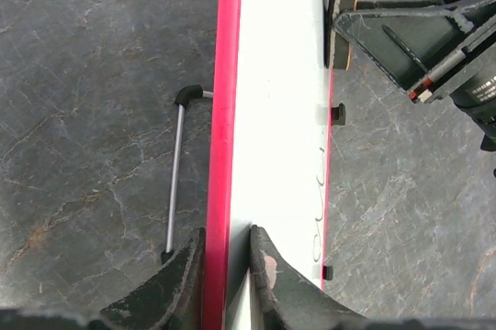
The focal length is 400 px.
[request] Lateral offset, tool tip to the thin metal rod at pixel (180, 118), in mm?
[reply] Left by 39 mm
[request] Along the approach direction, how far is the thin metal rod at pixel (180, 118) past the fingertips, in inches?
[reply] 6.6 in
